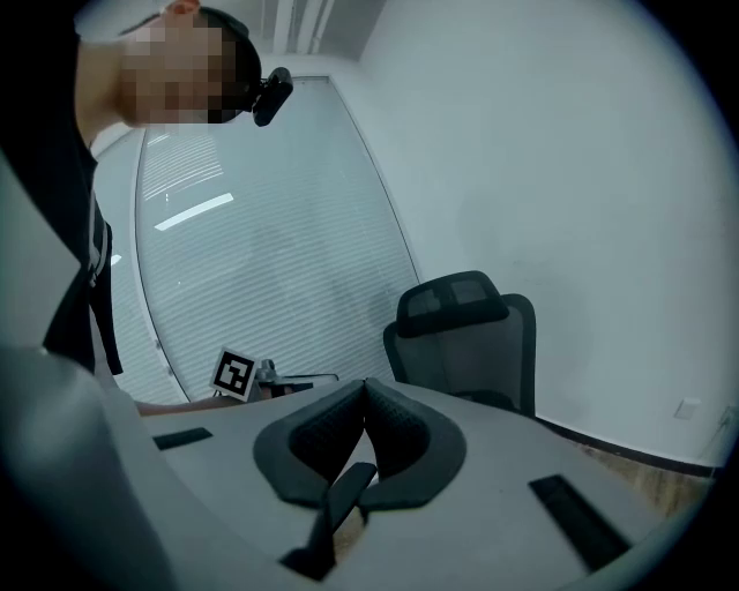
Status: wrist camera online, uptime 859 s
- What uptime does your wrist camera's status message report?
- The reported uptime is 859 s.
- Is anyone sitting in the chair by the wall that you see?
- No, the chair by the wall is empty.
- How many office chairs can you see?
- One office chair.
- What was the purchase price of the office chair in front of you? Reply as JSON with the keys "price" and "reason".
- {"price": null, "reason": "The price can't be told from a photo."}
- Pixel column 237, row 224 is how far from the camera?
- 51.8 cm
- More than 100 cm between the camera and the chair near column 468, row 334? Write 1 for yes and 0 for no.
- 0
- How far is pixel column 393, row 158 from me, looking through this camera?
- 70.3 cm
